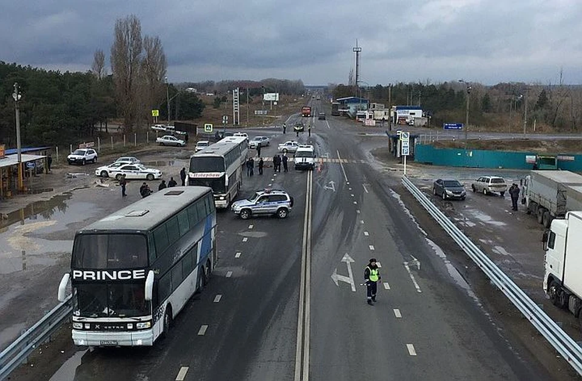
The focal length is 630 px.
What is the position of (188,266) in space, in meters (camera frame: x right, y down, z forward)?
(-2.90, 2.15, 17.89)

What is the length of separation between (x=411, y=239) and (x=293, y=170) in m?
27.6

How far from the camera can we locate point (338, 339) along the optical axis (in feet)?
51.5

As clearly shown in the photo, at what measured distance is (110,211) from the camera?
3519cm

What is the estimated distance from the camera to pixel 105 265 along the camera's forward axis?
45.3 ft

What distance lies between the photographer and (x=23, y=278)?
21.9 meters

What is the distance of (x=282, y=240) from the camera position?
91.6ft

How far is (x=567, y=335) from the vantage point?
14.0m

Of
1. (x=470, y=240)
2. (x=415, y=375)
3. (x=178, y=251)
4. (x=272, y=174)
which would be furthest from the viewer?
(x=272, y=174)

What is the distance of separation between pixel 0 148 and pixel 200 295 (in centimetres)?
2936

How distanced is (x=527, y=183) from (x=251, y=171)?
22.0m

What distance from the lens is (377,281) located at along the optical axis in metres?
18.7

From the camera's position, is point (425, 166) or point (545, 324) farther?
point (425, 166)

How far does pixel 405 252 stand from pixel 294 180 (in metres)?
23.4

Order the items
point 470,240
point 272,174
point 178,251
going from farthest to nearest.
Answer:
point 272,174
point 470,240
point 178,251

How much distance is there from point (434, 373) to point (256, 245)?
14.2 m

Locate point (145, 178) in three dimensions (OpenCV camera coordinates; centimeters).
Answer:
(-1146, -91, 4959)

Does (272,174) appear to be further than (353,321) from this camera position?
Yes

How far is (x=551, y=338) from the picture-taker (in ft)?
48.0

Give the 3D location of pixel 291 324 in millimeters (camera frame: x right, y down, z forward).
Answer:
(8, 3601, 16875)

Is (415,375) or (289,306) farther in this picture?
(289,306)

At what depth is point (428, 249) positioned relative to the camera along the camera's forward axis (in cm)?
2645

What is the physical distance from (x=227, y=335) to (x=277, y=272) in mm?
6446
